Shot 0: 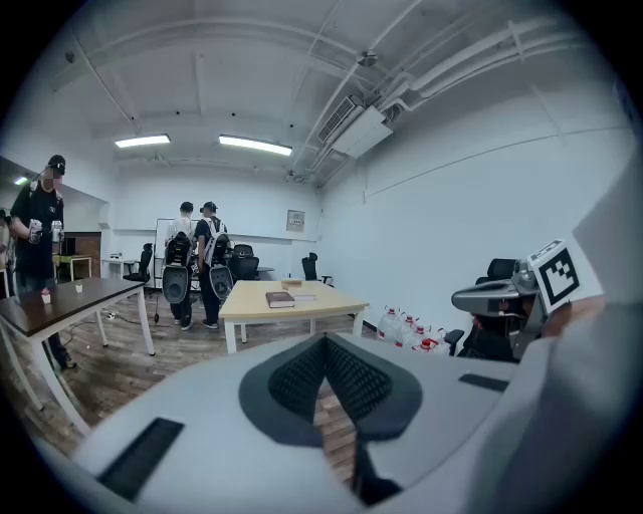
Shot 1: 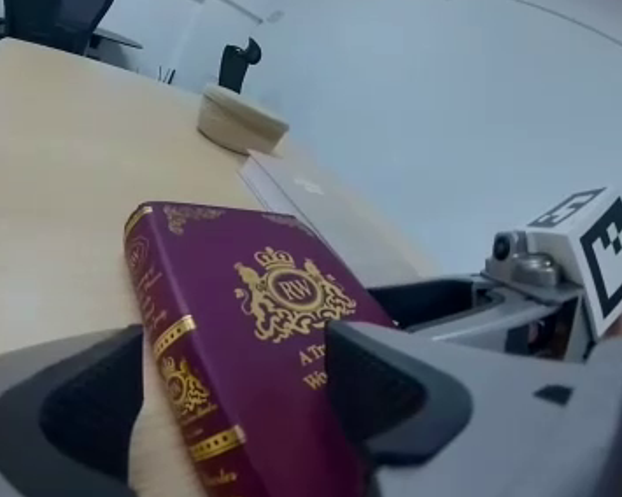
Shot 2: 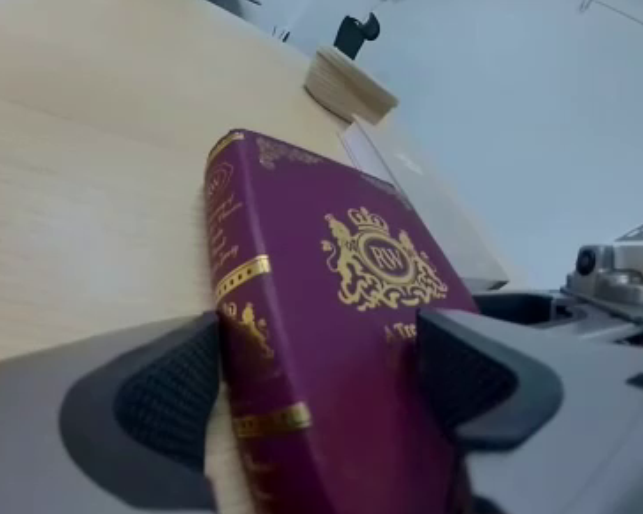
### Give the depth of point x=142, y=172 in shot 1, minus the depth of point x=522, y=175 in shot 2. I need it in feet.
-3.2 feet

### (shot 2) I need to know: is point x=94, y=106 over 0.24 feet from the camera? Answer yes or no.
Yes

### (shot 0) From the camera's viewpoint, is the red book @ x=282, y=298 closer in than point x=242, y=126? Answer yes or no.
Yes

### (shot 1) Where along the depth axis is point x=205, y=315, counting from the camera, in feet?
0.4 feet

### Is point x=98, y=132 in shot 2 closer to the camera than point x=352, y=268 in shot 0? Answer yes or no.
Yes

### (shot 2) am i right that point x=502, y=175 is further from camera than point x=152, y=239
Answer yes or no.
Yes

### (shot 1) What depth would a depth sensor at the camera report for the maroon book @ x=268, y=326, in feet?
0.4 feet

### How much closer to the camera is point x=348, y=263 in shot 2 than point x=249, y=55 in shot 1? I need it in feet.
5.0 feet

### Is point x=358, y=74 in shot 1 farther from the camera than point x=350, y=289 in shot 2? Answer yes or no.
Yes

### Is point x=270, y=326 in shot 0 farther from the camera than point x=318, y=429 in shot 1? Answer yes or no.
Yes

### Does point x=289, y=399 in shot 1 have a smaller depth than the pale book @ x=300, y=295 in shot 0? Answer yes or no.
Yes

